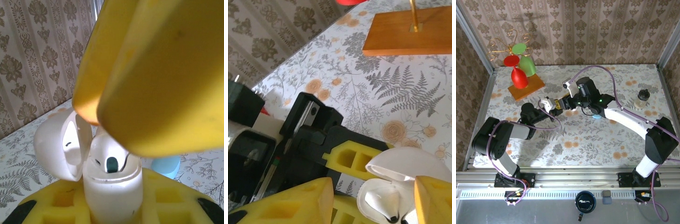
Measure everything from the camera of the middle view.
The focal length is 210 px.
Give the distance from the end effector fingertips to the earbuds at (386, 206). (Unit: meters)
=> About 0.018 meters.
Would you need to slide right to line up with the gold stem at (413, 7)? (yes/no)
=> Yes.
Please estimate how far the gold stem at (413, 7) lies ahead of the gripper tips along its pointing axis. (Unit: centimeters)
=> About 35.8 centimeters.
